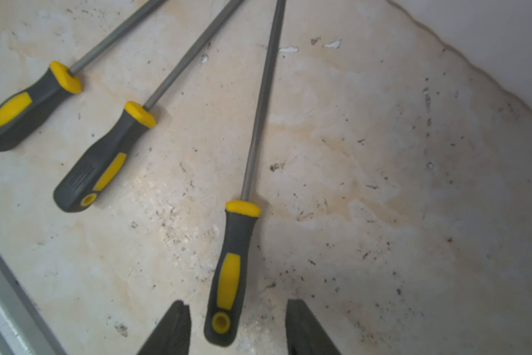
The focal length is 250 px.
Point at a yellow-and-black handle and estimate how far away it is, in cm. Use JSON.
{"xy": [101, 162], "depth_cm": 11.8}
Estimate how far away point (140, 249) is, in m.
0.130
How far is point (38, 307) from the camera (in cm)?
13.9
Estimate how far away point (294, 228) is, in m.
0.119
